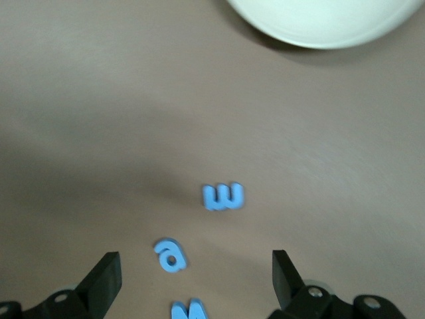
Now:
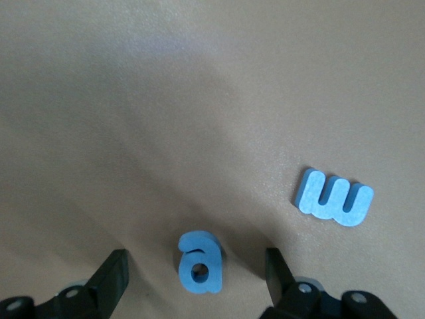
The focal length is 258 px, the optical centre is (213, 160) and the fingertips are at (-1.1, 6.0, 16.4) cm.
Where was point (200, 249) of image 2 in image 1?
[167, 248]
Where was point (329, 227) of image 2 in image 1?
[227, 213]
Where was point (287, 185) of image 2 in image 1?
[198, 198]
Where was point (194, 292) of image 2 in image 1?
[174, 272]
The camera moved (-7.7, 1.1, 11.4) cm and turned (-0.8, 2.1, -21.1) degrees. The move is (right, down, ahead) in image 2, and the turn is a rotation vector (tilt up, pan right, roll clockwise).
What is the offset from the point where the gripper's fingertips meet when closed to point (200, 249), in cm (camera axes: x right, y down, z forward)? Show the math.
Same point in image 1: (167, 248)
Lens distortion: small
With the camera's turn undone = (167, 248) rotated by (0.8, -2.1, 21.1) degrees = (129, 221)
Shift in x = 129 − 200 = -71 px
Pixels from centre = 129 − 213 = -84 px
Depth = (focal length × move right − pixels from centre × move ahead) ÷ shift = (258 × (-7.7) − (-84) × 11.4) ÷ (-71) = (-1986.6 − (-957.6)) ÷ (-71) = -1029 ÷ (-71) = 14.5 cm
Right of the camera = (x − centre x) × depth ÷ focal length = (200 − 213) × 14.5 ÷ 258 = -0.7 cm
Down from the camera = (y − centre y) × depth ÷ focal length = (249 − 160) × 14.5 ÷ 258 = 5.0 cm
From the fingertips = (right, down, depth) − fingertips = (-0.7, 5.0, 14.5) − (-1.1, 6.0, 16.4) = (0.4, -1.0, -1.9) cm
Between the fingers? maybe
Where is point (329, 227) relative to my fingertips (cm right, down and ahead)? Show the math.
Same point in image 1: (227, 213)
Lens distortion: small
With the camera's turn undone = (227, 213) rotated by (0.8, -2.1, 21.1) degrees = (198, 209)
Shift in x = 198 − 329 = -131 px
Pixels from centre = 198 − 213 = -15 px
Depth = (focal length × move right − pixels from centre × move ahead) ÷ shift = (258 × (-7.7) − (-15) × 11.4) ÷ (-131) = (-1986.6 − (-171)) ÷ (-131) = -1815.6 ÷ (-131) = 13.9 cm
Right of the camera = (x − centre x) × depth ÷ focal length = (329 − 213) × 13.9 ÷ 258 = 6.2 cm
Down from the camera = (y − centre y) × depth ÷ focal length = (227 − 160) × 13.9 ÷ 258 = 3.6 cm
From the fingertips = (right, down, depth) − fingertips = (6.2, 3.6, 13.9) − (-1.1, 6.0, 16.4) = (7.3, -2.4, -2.5) cm
Between the fingers? no
